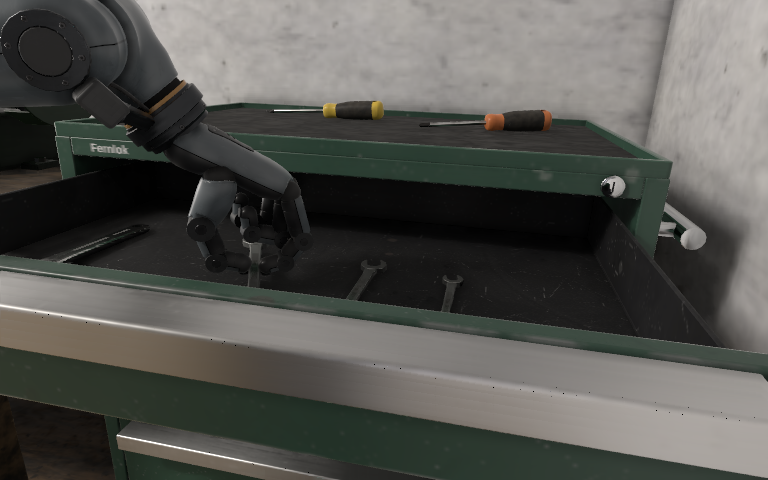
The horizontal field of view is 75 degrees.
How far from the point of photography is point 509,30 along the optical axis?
0.878 m

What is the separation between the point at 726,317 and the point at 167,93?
1.939 feet

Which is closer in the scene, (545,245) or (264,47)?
(545,245)

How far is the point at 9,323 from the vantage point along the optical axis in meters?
0.240

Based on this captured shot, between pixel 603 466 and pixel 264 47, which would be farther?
pixel 264 47

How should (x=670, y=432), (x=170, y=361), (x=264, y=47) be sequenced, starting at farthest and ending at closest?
1. (x=264, y=47)
2. (x=170, y=361)
3. (x=670, y=432)

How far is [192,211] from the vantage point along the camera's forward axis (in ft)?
1.322

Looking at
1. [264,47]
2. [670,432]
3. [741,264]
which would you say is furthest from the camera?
[264,47]

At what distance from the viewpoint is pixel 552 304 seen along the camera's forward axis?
435 mm

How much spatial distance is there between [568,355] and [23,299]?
0.850 ft

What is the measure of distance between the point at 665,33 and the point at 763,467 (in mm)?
844

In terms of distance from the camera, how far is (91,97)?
0.289 meters

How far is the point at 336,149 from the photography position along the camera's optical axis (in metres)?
0.525

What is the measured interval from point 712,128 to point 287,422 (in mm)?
629

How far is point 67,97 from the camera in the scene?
0.302 m

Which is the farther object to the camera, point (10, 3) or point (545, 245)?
point (545, 245)

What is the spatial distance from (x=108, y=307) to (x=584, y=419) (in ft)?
0.716

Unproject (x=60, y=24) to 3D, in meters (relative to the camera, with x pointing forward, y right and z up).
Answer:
(0.272, -0.177, 0.118)

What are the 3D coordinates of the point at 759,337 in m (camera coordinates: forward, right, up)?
(0.473, 0.357, -0.093)

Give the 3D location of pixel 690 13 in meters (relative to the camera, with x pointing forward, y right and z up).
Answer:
(0.736, 0.453, 0.335)

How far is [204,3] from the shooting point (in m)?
0.980

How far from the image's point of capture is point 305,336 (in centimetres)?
22.0

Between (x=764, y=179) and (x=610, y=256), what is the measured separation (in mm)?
169
